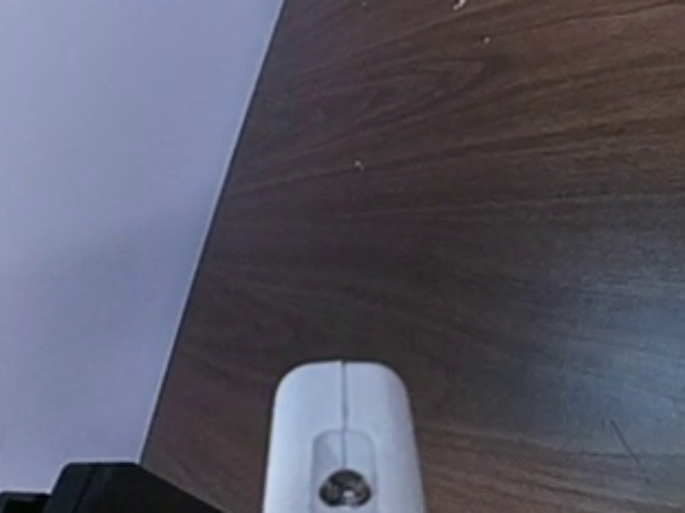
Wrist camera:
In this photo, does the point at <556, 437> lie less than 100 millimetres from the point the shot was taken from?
no
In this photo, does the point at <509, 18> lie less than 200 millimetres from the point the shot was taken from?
no
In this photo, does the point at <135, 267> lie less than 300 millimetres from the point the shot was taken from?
no
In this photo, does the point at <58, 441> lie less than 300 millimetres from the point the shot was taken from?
no
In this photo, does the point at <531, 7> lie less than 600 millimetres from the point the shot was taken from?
yes
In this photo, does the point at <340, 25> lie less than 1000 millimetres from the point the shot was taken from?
yes
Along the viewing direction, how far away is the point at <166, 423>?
It's roughly 721 millimetres from the lens.
